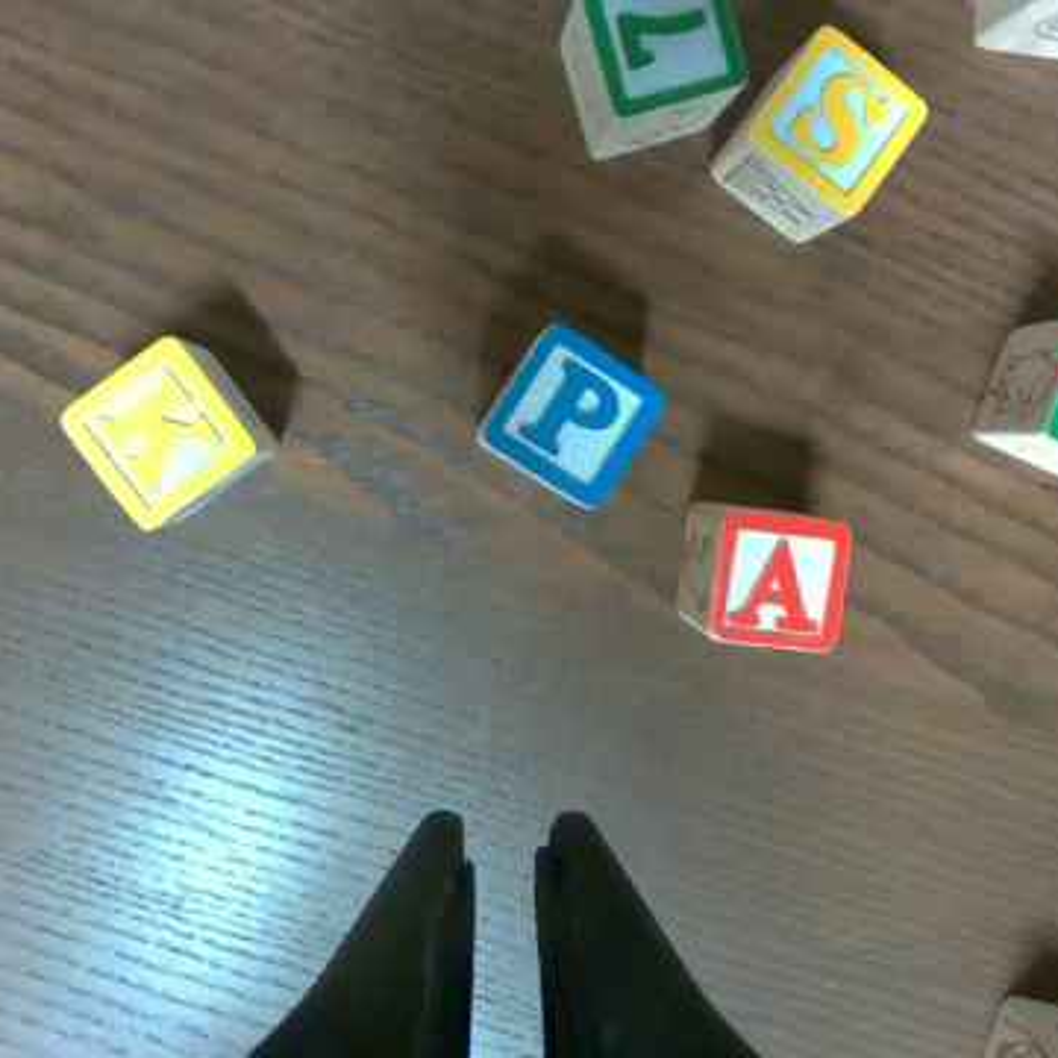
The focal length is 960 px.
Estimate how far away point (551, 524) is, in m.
0.235
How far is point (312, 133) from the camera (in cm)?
22.2
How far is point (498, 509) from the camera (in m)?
0.234
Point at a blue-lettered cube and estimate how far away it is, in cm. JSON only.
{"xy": [580, 409], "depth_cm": 20.3}
